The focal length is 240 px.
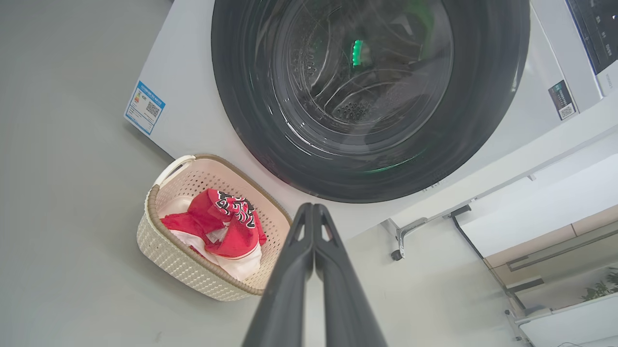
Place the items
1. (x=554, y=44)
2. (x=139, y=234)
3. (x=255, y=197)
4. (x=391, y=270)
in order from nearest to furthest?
(x=554, y=44)
(x=139, y=234)
(x=255, y=197)
(x=391, y=270)

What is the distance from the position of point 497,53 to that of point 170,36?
0.517m

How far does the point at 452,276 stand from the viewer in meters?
1.642

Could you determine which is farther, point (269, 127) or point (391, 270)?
point (391, 270)

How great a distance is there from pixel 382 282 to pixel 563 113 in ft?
2.690

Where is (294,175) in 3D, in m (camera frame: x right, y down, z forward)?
(-0.029, 0.011, 0.459)

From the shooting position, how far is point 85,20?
618mm

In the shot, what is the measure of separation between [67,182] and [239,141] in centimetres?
30.2

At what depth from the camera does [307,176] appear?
457 millimetres

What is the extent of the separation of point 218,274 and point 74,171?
13.16 inches

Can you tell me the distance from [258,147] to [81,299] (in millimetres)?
349

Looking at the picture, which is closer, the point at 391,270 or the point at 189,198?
the point at 189,198

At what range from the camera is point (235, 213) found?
1.275 feet

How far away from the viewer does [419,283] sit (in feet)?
3.960

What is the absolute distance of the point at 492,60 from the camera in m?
0.313

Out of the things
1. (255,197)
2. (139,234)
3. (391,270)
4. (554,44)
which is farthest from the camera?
(391,270)

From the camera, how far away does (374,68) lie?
409mm

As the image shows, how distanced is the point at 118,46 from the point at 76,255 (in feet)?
1.973

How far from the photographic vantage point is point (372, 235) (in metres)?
1.125

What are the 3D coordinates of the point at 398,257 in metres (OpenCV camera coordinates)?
(0.420, 0.414, 1.134)

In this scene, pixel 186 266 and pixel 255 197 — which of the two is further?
pixel 255 197

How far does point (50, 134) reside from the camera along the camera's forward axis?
417 mm

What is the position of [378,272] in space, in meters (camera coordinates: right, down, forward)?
(0.280, 0.421, 0.980)
